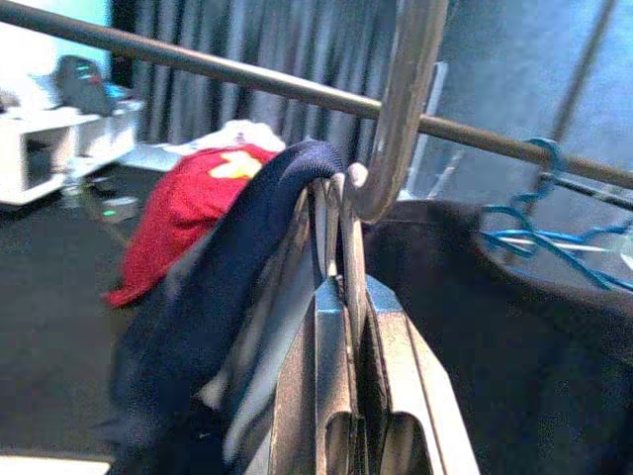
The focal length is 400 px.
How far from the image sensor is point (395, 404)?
0.07 meters

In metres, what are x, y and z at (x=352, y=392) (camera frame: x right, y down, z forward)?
(0.006, 0.027, 0.067)

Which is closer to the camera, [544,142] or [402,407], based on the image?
[402,407]

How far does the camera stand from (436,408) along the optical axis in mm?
66

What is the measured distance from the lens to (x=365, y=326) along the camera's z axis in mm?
84

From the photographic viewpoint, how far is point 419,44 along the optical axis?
0.06 meters

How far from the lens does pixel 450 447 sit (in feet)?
0.20

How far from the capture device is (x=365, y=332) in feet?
0.27

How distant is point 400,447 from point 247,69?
0.34 meters

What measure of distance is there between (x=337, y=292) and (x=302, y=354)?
19 mm

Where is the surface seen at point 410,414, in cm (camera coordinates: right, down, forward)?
(1.5, 2.9, 6.4)

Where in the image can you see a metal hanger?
[400,124]

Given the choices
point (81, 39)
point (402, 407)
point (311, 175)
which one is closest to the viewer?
point (402, 407)

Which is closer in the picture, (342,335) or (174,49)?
(342,335)

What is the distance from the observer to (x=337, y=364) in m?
0.07

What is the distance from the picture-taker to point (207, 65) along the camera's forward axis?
0.34 m

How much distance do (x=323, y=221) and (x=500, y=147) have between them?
278 mm

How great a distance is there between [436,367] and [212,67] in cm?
33.9
